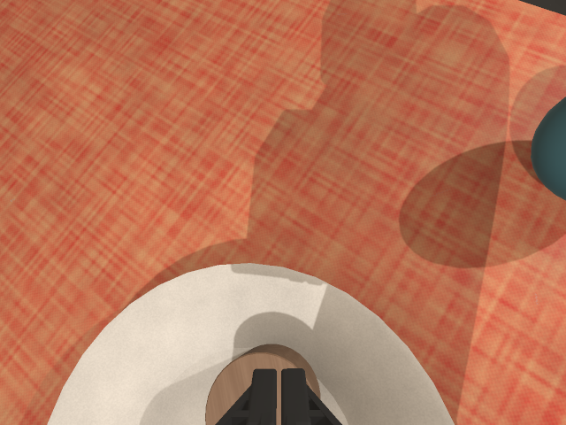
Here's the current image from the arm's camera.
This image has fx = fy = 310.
### need distance the cylinder at (242, 374) to point (145, 267)
8 centimetres

### How much further from the lens than point (145, 267) is point (225, 77)?
3 centimetres

### what depth is the cylinder at (242, 374) at
12 centimetres

### Please determine how far apart point (346, 181) and point (482, 233) are.
7 centimetres

### How far off is point (347, 163) from point (225, 77)?
10 centimetres

